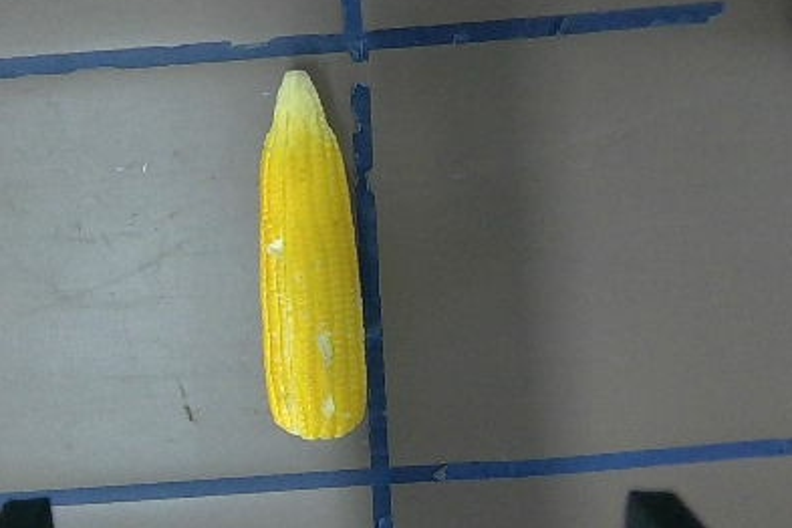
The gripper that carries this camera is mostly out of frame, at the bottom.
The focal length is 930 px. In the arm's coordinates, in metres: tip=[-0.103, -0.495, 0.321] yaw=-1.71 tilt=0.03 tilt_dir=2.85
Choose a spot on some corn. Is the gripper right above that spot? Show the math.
Corn: at (315, 335)
Going straight down, the gripper lands at: (292, 219)
Offset right in the picture ≈ 0.010 m
Offset up in the picture ≈ -0.056 m
Picture right, in the arm's axes = (cos(yaw), sin(yaw)) = (cos(-1.71), sin(-1.71)) = (-0.139, -0.990)
Picture up, in the arm's axes = (-sin(yaw), cos(yaw)) = (0.990, -0.139)
Move = offset right × picture right + offset up × picture up = 0.010 × (-0.139, -0.990) + (-0.056) × (0.990, -0.139) = (-0.057, -0.002) m
Target = tip + move = (-0.103, -0.495) + (-0.057, -0.002) = (-0.160, -0.497) m
Length of the move = √((-0.057)² + (-0.002)²) = 0.057 m
Lined up (within 0.02 m)? 0.057 ≥ 0.02, so no
